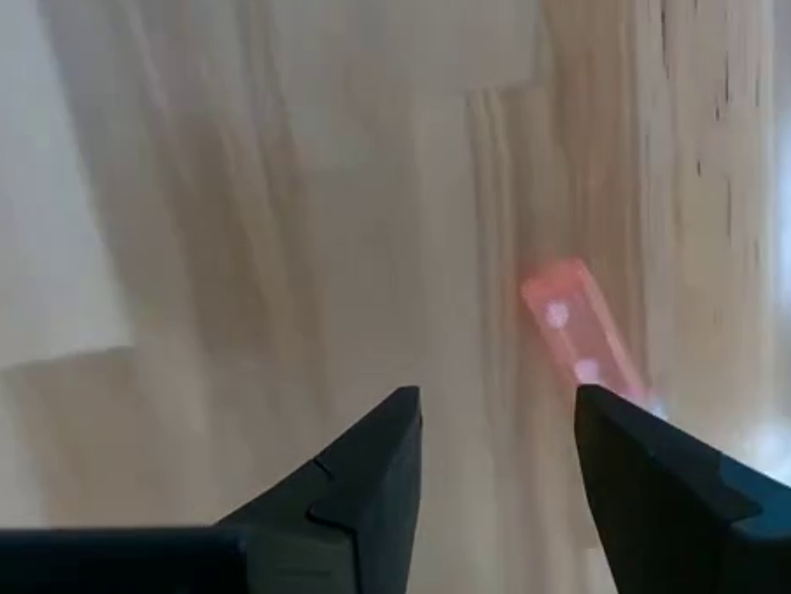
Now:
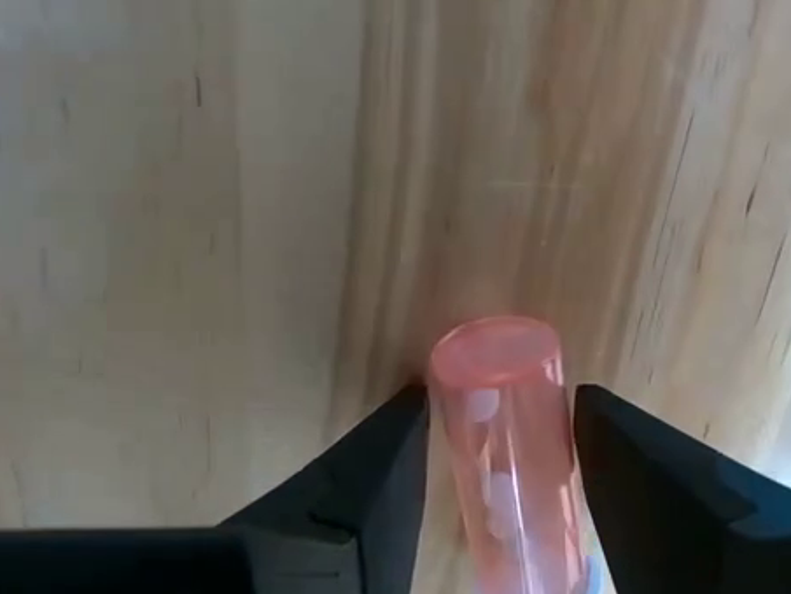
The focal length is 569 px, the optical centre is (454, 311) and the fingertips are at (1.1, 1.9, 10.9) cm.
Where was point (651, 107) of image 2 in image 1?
[621, 134]
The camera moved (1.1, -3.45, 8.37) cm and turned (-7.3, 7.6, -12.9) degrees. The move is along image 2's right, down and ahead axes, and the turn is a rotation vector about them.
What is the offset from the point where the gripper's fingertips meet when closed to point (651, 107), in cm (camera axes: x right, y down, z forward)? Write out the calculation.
Same point in image 1: (621, 134)
Lens distortion: small
Without the rotation = (621, 134) rotated by (7.3, -7.6, 12.9) degrees = (591, 94)
Disparity in x = 591 - 651 = -60 px
Pixels from centre = 591 - 454 = 137 px
Depth = (focal length × move right - pixels from centre × move ahead) / disparity = (569 × 1.1 - 137 × 8.37) / (-60) = (625.9 - 1146.69) / (-60) = -520.79 / (-60) = 8.7 cm
Right of the camera = (x - centre x) × depth / focal length = (651 - 454) × 8.7 / 569 = 3.0 cm
Down from the camera = (y - centre y) × depth / focal length = (107 - 311) × 8.7 / 569 = -3.1 cm
From the fingertips = (right, down, depth) - fingertips = (3.0, -3.1, 8.7) - (1.1, 1.9, 10.9) = (1.9, -5.0, -2.2) cm
Would closing now pinch that exact spot? no
